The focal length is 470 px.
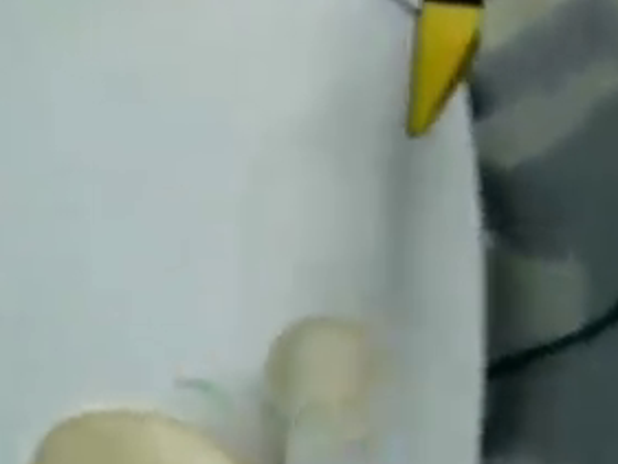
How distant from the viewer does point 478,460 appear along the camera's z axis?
363 mm

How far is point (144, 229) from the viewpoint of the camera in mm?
363

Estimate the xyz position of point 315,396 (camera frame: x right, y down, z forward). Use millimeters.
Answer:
(4, 89, 243)

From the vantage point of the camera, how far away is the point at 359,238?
1.177ft

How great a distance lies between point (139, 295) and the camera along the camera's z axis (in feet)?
1.168

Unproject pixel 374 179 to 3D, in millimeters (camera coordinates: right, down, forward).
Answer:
(52, -42, 365)

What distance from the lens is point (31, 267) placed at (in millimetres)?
361

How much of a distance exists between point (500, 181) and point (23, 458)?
0.506 metres

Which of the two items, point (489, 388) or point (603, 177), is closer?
point (603, 177)

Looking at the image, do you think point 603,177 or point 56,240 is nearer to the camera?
point 603,177

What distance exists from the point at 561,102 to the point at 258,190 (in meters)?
0.253

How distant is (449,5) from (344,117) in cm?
23.0

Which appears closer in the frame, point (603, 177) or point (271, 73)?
point (603, 177)

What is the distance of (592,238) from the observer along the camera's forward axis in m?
0.303

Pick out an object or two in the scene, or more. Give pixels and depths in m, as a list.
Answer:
- white table (25,201): 0.370 m
- grey chair (599,267): 0.296 m

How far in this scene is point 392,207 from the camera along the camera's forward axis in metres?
0.362

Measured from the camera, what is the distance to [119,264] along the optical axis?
0.360 metres

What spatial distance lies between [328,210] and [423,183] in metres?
0.078
